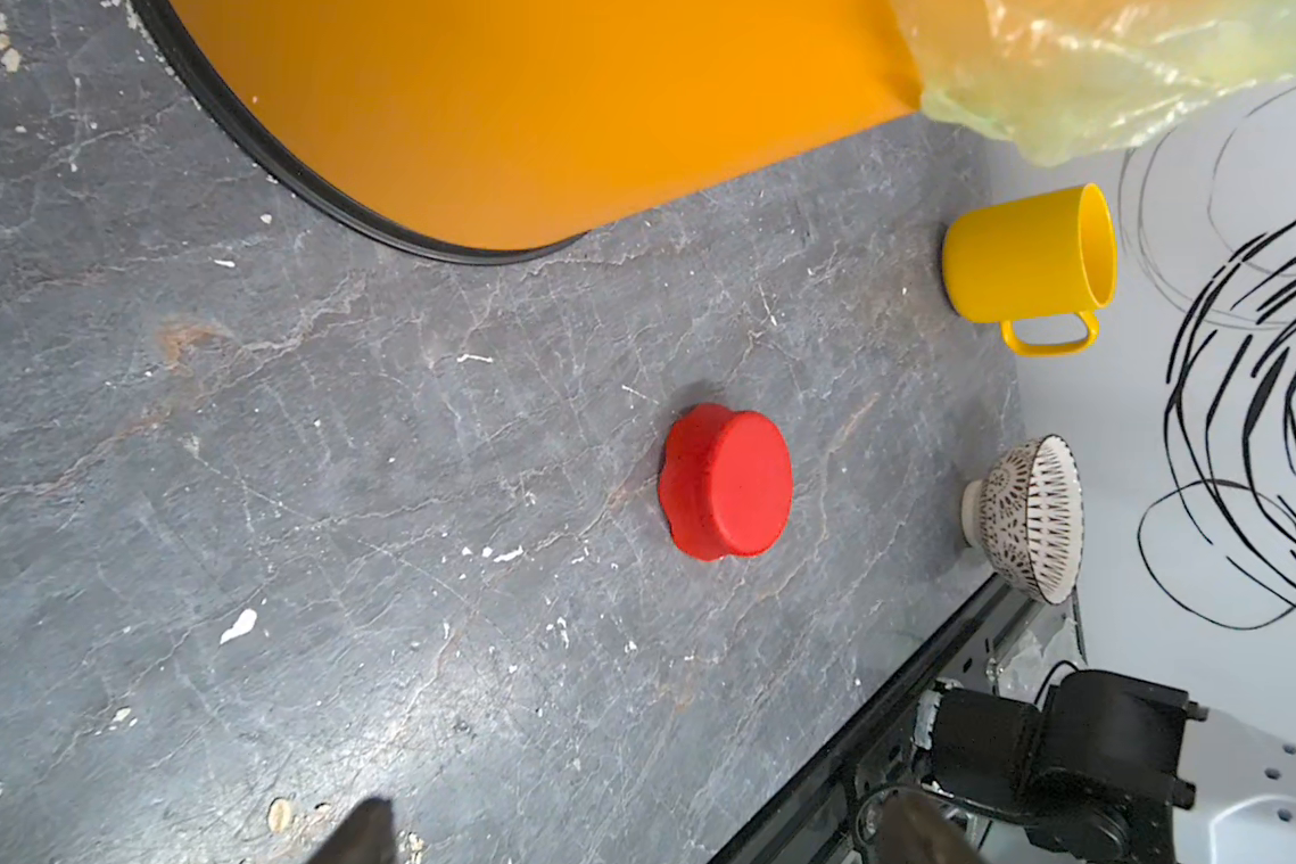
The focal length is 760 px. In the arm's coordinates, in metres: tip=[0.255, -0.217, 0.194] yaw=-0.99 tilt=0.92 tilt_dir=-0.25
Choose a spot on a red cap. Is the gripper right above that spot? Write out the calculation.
Red cap: at (726, 460)
Spot straight below the gripper: (204, 613)
Gap right in the picture ≈ 0.204 m
Gap up in the picture ≈ 0.043 m
Picture right, in the arm's axes = (cos(yaw), sin(yaw)) = (cos(-0.99), sin(-0.99)) = (0.549, -0.836)
Picture up, in the arm's axes = (-sin(yaw), cos(yaw)) = (0.836, 0.549)
Move = gap right × picture right + gap up × picture up = 0.204 × (0.549, -0.836) + 0.043 × (0.836, 0.549) = (0.148, -0.147) m
Target = tip + move = (0.255, -0.217) + (0.148, -0.147) = (0.403, -0.364) m
Length of the move = √(0.148² + (-0.147)²) = 0.209 m
Lined up (within 0.02 m)? 0.209 ≥ 0.02, so no
